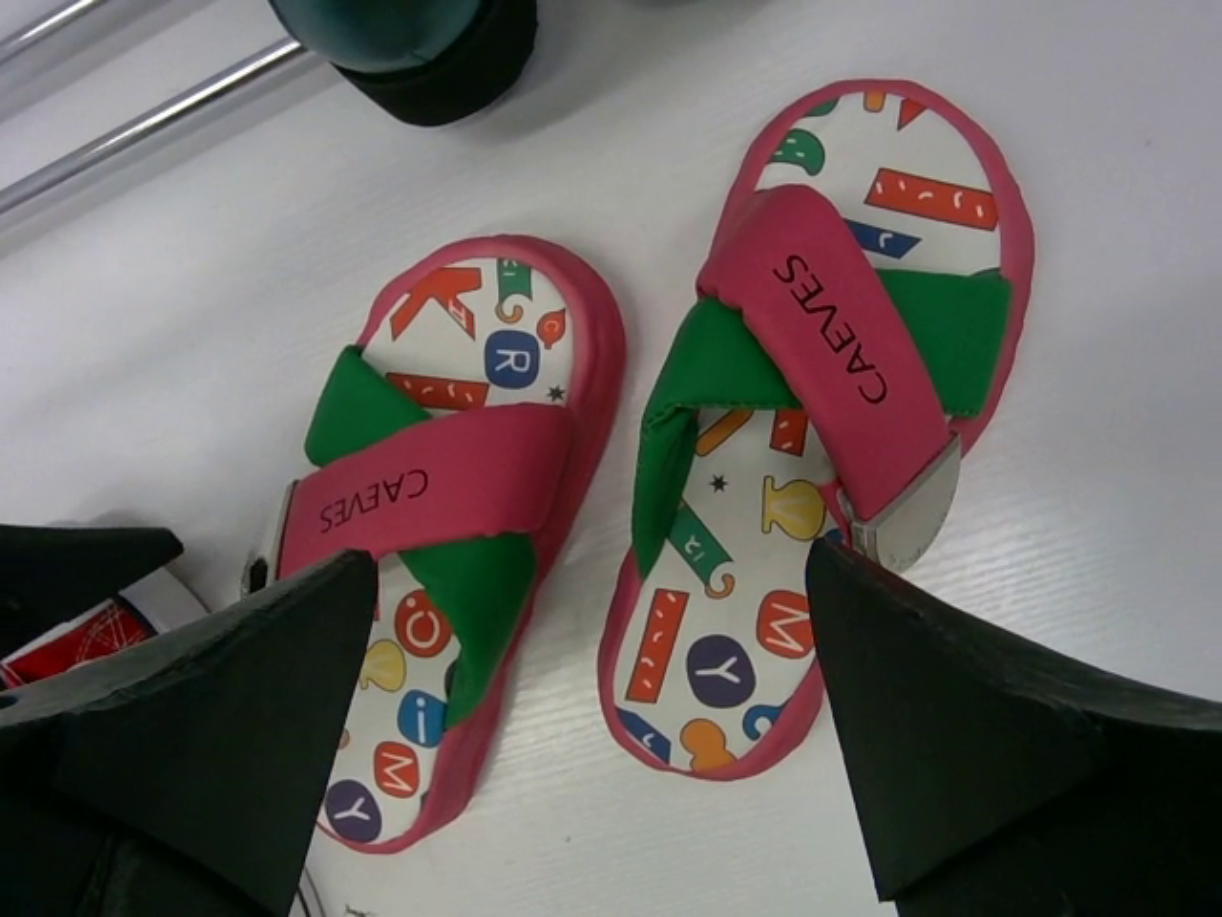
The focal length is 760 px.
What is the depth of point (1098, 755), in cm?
6.0
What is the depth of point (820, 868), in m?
0.303
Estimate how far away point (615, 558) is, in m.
0.310
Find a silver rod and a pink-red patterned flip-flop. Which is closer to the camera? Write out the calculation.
Silver rod: at (176, 109), depth ~ 32.7 cm
Pink-red patterned flip-flop: at (842, 358), depth ~ 20.4 cm
Comparison: 20.4 < 32.7
Closer: pink-red patterned flip-flop
